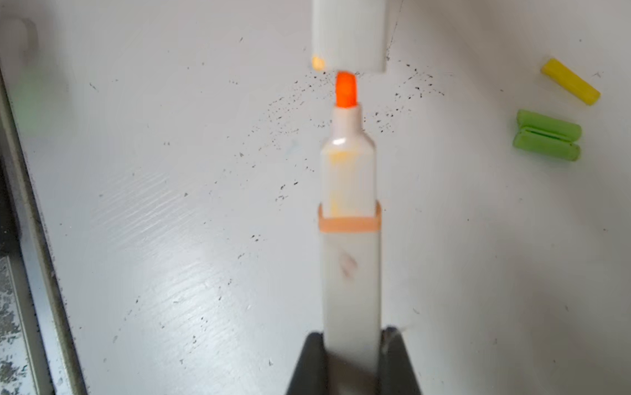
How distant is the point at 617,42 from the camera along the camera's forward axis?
252 mm

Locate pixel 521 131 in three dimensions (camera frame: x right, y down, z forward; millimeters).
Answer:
(142, -42, 240)

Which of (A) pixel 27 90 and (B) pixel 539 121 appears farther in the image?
(A) pixel 27 90

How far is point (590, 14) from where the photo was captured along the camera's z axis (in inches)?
10.18

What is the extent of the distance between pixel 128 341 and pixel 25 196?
0.12 meters

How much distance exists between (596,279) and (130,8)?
15.37 inches

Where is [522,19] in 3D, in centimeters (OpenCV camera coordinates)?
(16.4, -13.1, 26.4)

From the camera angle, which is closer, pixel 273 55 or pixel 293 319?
pixel 293 319

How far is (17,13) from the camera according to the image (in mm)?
317

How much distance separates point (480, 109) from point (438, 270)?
0.366 feet

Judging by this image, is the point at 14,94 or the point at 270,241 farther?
the point at 14,94

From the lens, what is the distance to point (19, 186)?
28.2 centimetres

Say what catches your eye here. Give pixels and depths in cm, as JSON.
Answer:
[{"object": "orange-tipped pen", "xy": [350, 278], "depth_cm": 8.6}, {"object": "white cap", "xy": [350, 19], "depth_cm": 5.8}]

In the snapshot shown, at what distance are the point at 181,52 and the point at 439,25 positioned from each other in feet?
0.67

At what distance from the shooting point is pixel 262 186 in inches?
10.38

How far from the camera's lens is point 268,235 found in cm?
25.7

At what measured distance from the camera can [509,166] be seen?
24.5 cm

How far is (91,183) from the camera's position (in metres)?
0.28
